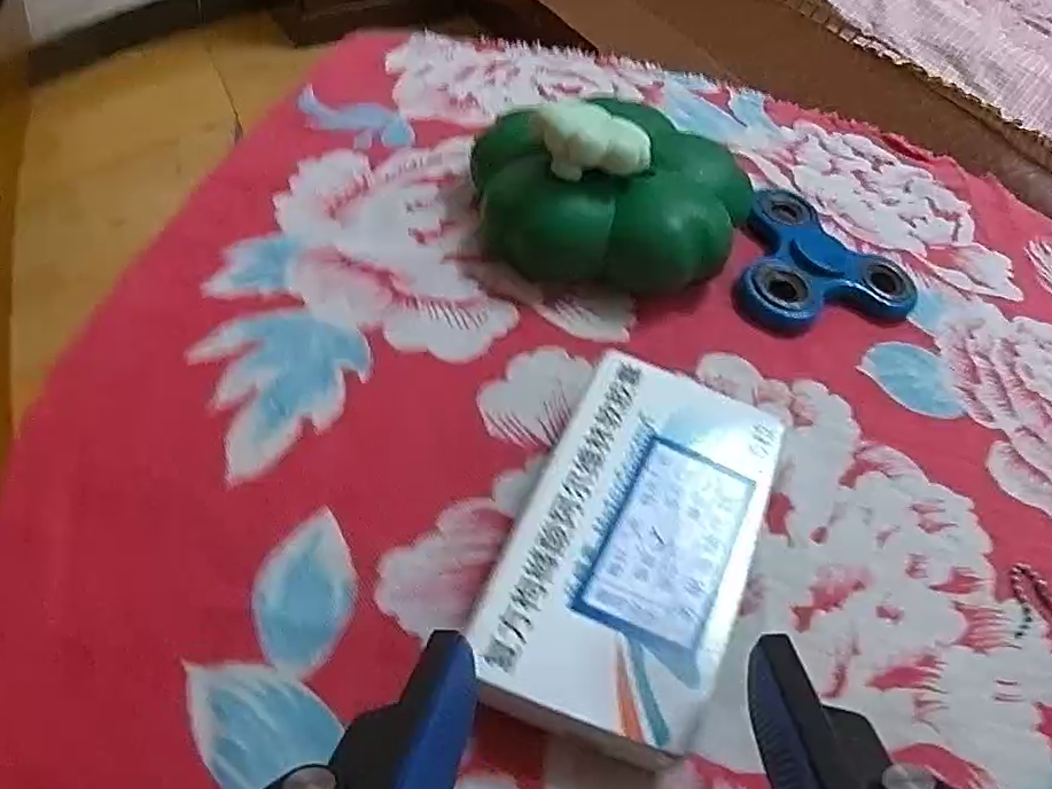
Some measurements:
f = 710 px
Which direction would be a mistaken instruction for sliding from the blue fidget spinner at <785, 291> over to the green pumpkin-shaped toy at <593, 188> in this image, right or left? right
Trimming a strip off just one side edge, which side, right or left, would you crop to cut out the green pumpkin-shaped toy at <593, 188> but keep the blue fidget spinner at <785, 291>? left
